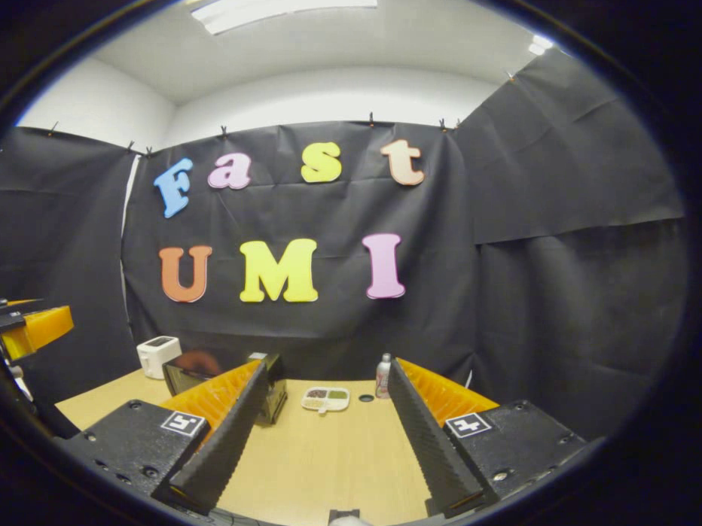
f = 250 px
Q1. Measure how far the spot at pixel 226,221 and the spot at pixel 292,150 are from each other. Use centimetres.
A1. 51 cm.

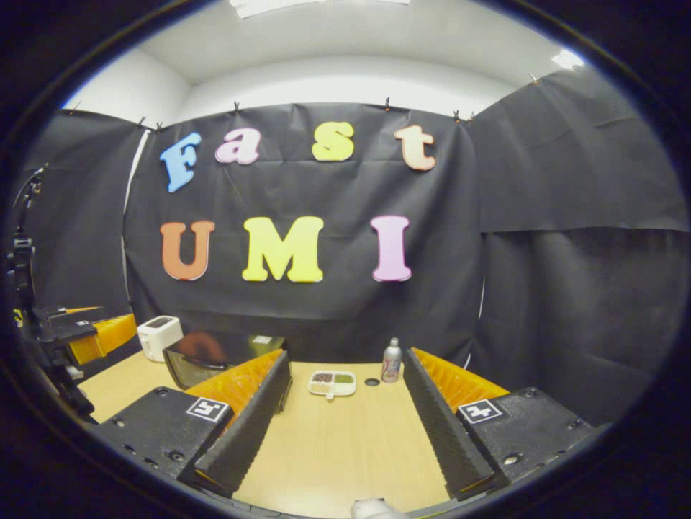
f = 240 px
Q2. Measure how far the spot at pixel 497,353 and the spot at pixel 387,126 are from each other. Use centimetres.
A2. 124 cm.

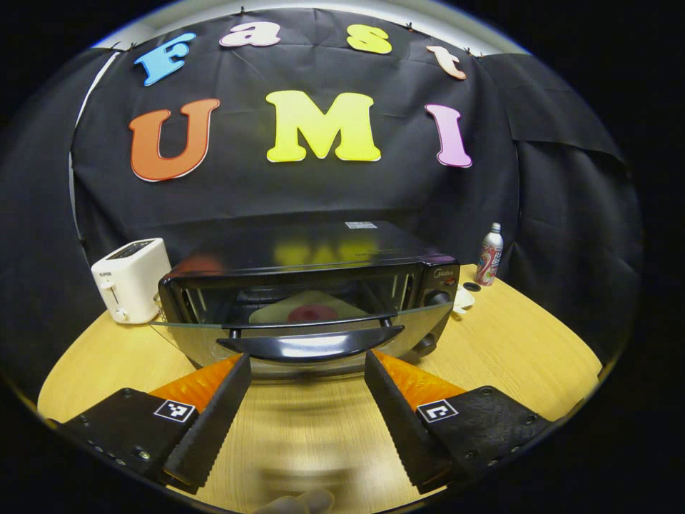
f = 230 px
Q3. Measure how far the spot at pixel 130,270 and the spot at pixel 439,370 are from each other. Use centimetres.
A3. 55 cm.

